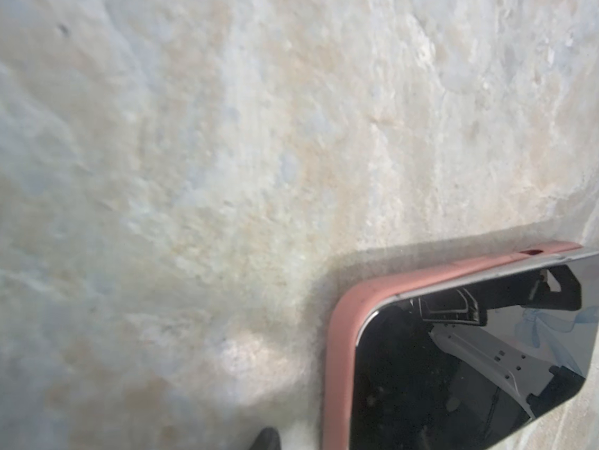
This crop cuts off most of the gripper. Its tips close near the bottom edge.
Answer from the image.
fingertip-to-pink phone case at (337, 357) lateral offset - 0.1 in to the left.
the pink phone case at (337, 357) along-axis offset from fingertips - 0.5 in.
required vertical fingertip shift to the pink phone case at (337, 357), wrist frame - 0.7 in up.
